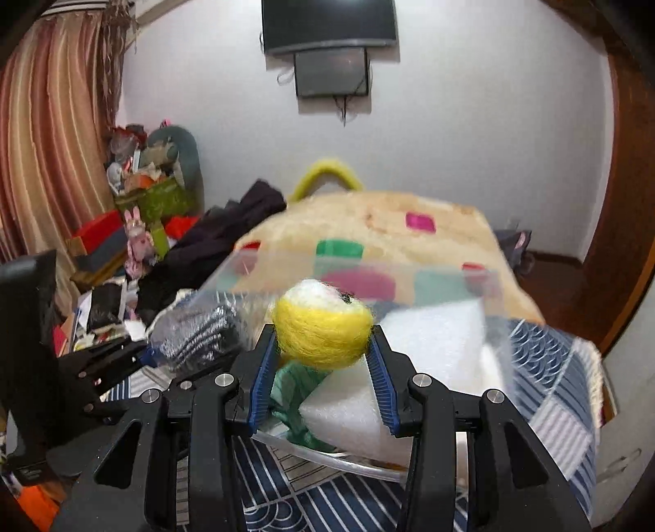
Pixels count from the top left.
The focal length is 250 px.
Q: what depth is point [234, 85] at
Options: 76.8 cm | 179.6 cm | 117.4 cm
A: 117.4 cm
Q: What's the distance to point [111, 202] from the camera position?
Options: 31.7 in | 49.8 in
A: 49.8 in
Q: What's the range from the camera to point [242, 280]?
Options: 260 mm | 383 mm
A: 260 mm
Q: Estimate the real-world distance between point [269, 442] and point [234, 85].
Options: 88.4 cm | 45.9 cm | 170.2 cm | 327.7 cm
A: 170.2 cm
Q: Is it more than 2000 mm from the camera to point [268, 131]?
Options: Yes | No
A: No
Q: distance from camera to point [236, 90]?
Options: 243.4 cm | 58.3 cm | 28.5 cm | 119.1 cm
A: 119.1 cm
